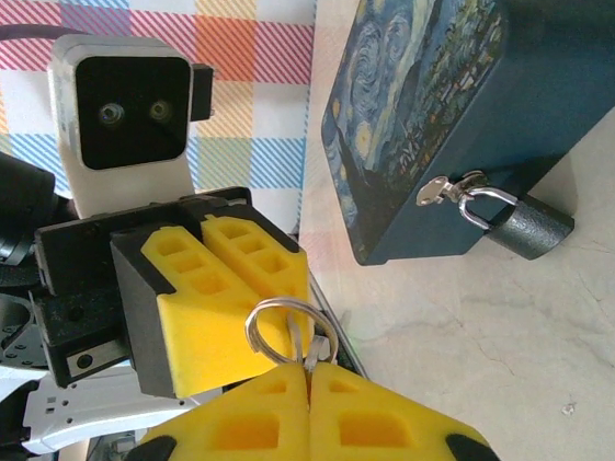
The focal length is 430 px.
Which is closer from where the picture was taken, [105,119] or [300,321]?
[300,321]

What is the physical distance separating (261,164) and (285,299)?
61.9cm

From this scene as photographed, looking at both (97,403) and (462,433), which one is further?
(97,403)

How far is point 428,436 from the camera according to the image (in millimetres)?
63

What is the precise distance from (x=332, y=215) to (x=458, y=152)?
36.0cm

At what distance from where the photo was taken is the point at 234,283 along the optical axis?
13.3cm

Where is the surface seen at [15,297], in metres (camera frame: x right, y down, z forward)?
(-0.159, 0.036, 0.231)

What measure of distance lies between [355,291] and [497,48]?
0.361 meters

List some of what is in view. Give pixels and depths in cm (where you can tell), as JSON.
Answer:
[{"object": "blue painted tin", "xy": [450, 83], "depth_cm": 17.4}, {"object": "latch", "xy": [439, 191], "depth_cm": 21.1}, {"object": "split ring", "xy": [286, 329]}]

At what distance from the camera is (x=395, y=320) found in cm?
39.5

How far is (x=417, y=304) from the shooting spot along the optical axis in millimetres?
354

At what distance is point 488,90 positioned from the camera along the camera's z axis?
0.159 m

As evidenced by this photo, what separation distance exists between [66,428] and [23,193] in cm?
31.2

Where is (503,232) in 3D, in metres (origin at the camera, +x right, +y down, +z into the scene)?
(0.098, 0.001, 0.217)

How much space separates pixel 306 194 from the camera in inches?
26.21

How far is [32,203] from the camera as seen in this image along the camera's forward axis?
20.6cm

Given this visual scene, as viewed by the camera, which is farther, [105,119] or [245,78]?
[245,78]

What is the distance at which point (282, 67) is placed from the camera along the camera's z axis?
0.659 meters
